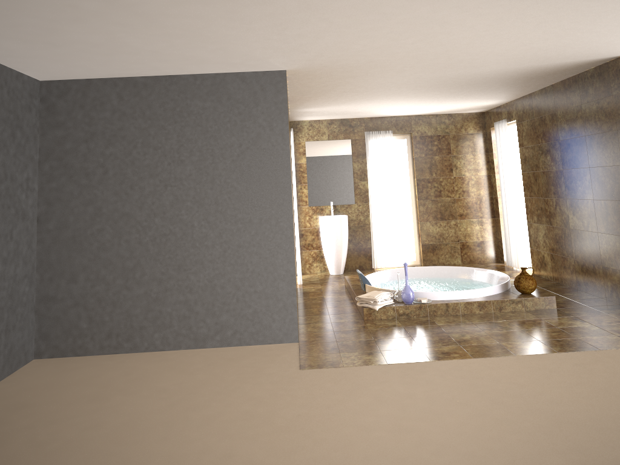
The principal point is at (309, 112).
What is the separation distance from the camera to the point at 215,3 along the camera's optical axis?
3.19 m

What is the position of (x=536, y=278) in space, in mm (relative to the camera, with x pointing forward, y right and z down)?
(7075, 3066, 2245)

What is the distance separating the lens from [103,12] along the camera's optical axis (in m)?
3.23

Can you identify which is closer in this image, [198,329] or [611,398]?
[611,398]

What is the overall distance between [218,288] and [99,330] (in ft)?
3.61

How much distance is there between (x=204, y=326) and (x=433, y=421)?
2.36m

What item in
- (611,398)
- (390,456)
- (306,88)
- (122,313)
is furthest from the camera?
(306,88)

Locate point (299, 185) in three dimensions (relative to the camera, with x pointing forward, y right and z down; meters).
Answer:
(8.67, -0.18, 1.22)

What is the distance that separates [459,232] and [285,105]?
4987mm

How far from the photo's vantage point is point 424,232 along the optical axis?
340 inches

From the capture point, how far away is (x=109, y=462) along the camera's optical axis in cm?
273

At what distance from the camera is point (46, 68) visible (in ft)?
14.8

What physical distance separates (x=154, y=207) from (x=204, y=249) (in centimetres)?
60

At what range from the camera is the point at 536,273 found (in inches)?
287

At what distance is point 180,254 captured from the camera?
4766 mm

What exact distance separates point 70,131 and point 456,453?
4.05m

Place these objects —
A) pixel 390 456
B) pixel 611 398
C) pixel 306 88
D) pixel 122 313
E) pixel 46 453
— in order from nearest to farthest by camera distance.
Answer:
pixel 390 456
pixel 46 453
pixel 611 398
pixel 122 313
pixel 306 88

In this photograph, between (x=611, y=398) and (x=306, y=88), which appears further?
(x=306, y=88)

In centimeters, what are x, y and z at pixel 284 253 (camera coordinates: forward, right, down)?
(480, -24, 129)

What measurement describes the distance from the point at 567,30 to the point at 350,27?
1803 millimetres

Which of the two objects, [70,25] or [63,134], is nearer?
[70,25]

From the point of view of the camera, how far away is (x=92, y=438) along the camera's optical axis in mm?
3014

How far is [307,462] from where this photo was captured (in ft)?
8.62
